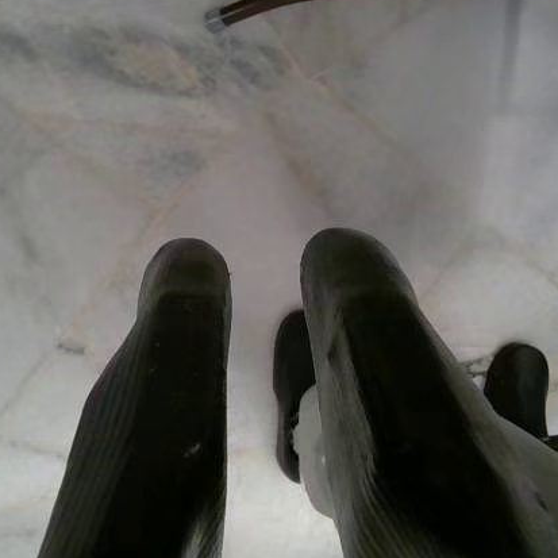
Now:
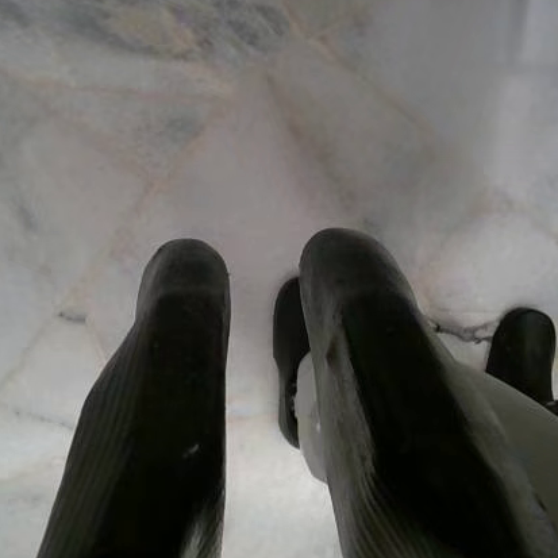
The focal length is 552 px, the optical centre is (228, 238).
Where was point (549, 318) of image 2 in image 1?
[541, 353]
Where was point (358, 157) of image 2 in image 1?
[356, 193]
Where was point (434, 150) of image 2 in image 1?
[429, 188]
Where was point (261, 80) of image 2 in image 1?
[262, 117]
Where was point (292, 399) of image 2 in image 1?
[291, 432]
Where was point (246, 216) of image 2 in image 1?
[246, 250]
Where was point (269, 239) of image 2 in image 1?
[268, 273]
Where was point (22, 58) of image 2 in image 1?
[29, 92]
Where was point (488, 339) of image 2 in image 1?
[483, 374]
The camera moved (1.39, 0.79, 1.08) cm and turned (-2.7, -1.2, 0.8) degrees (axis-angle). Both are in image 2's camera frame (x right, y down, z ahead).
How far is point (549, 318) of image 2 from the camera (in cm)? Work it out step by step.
Same point in image 1: (541, 353)
Lens distortion: small
With the camera's turn undone = (541, 353) rotated by (2.7, 1.2, -0.8) degrees = (555, 323)
Parallax in x = 555 − 549 = 6 px, too small to triangulate
Estimated depth ≈ 63.6 cm
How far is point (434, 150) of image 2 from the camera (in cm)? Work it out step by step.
Same point in image 1: (429, 188)
Lens distortion: small
With the camera's turn undone = (429, 188) rotated by (2.7, 1.2, -0.8) degrees = (442, 158)
Parallax in x = 442 − 434 = 8 px, too small to triangulate
Estimated depth ≈ 64.2 cm
